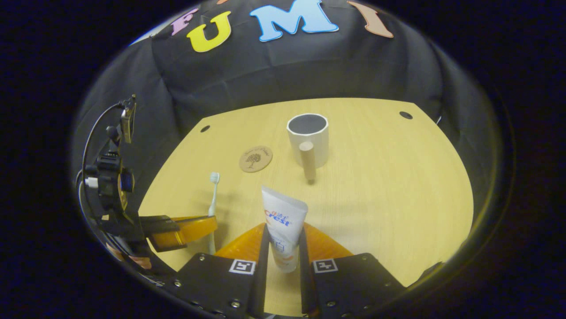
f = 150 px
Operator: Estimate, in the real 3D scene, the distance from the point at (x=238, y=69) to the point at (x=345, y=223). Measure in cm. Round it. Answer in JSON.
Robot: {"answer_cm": 79}
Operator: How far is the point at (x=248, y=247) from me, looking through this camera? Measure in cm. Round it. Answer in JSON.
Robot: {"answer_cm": 9}
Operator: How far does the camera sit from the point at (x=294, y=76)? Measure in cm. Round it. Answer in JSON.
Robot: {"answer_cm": 52}
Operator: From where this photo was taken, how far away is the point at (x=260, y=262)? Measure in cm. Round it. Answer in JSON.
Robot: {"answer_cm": 7}
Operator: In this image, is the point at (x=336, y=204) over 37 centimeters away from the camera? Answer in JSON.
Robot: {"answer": false}
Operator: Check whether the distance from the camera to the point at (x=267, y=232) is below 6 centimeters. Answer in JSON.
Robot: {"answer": false}
